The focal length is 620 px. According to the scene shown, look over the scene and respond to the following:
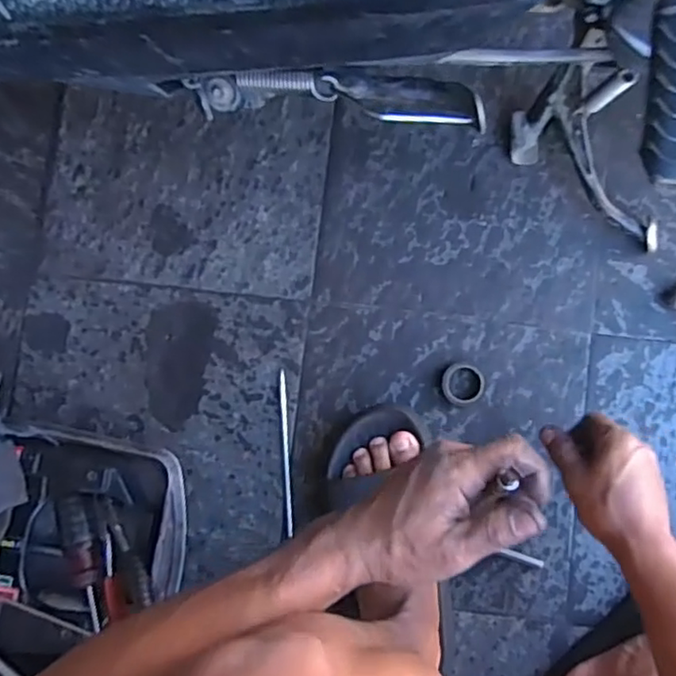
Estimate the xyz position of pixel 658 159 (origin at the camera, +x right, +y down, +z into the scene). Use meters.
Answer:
(0.131, -0.073, 0.234)

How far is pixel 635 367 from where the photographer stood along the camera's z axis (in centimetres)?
59.7

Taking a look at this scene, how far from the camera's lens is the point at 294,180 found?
687mm

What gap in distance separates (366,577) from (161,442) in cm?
36.7

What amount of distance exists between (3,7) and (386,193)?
0.364 metres

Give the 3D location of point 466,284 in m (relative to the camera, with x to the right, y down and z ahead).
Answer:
(0.140, -0.056, 0.641)

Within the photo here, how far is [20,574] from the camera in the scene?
25.62 inches

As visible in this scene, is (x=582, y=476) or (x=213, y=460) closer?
(x=582, y=476)

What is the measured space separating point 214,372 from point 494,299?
30.4 centimetres

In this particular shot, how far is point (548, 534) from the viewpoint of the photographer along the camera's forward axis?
1.962ft

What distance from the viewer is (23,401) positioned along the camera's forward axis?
713 millimetres

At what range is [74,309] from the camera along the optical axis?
716mm

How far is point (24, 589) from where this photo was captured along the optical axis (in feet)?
2.129

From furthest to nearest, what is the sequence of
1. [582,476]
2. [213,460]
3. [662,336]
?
[213,460], [662,336], [582,476]

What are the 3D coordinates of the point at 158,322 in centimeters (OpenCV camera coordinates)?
(-17.9, -1.5, 69.6)

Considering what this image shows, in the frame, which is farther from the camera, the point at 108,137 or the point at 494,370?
the point at 108,137

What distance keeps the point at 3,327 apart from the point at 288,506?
1.169ft

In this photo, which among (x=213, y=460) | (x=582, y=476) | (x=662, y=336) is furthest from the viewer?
(x=213, y=460)

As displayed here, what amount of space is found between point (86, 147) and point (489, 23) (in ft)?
1.788

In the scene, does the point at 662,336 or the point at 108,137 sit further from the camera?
the point at 108,137

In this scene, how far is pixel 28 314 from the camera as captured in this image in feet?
2.381

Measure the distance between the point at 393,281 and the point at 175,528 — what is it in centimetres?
32.4

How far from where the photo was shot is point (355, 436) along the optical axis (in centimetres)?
61.9
